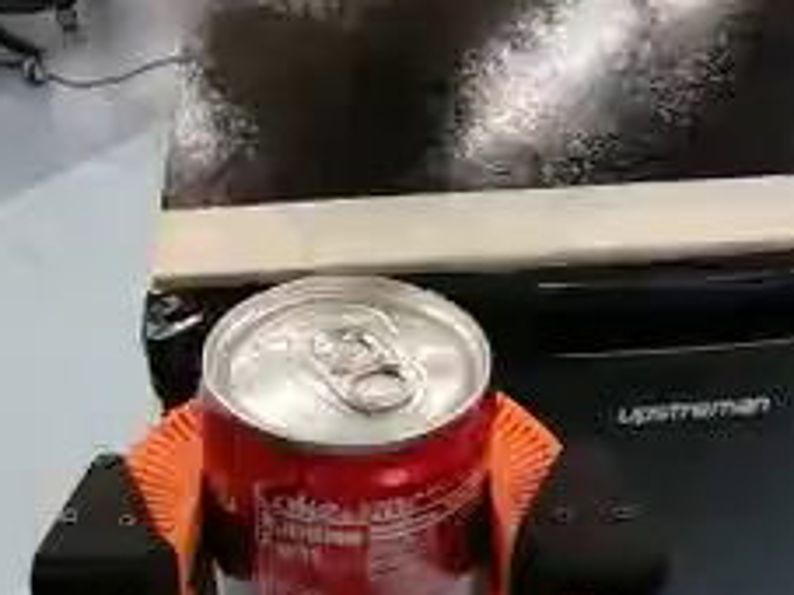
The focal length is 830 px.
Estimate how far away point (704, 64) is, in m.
0.515
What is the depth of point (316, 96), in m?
0.476
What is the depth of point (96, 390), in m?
1.383
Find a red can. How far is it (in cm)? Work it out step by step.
Location: (351, 386)
Edge pixels: (215, 535), (470, 535)
Apparent size = 470 − 215 = 255 px
Actual size ≈ 4.6 cm
Depth = focal length × actual size ÷ apparent size = 830 × 4.6 ÷ 255 = 15.0 cm
